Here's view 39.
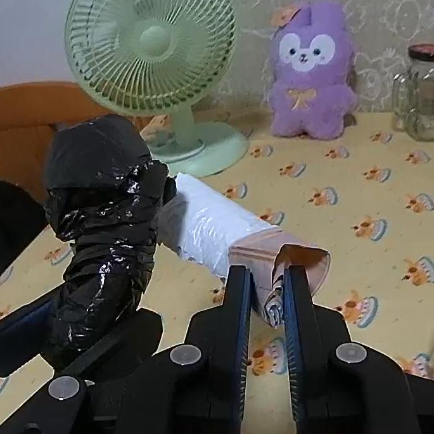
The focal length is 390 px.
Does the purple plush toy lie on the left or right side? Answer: right
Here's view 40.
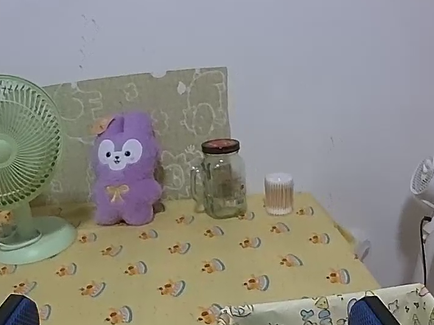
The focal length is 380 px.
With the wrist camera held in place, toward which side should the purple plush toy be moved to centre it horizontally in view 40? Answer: right
